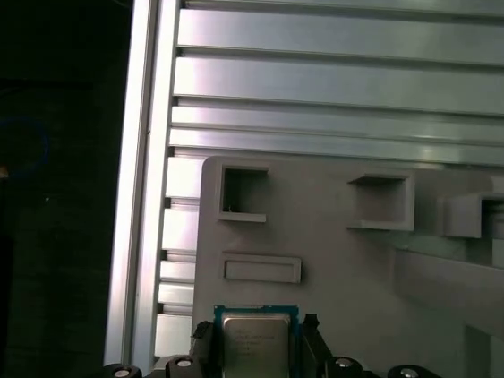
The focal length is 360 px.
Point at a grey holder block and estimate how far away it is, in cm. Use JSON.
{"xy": [384, 203], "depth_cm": 25.2}
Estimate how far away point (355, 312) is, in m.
0.26
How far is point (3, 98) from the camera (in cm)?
116.5
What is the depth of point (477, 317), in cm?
15.7
